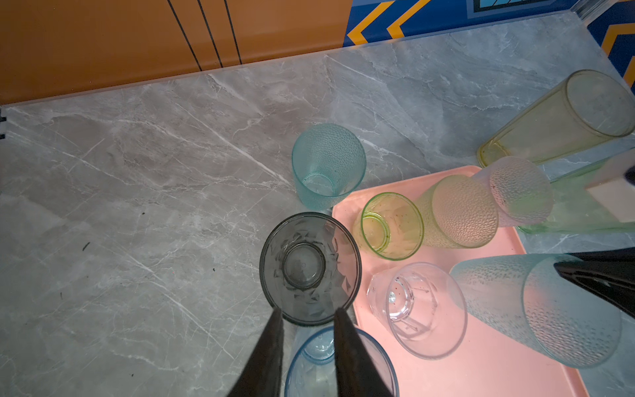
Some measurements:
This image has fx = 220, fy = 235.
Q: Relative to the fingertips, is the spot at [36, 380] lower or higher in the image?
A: Lower
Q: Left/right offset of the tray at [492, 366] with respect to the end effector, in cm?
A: Right by 24cm
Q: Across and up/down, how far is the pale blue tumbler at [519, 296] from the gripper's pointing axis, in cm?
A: Right by 17cm, then down by 7cm
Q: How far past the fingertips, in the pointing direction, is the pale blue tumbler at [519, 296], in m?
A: 0.07m
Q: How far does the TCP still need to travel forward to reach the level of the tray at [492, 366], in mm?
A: 105mm
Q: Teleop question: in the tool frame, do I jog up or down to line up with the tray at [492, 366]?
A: Down
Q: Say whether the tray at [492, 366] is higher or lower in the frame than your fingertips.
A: Lower
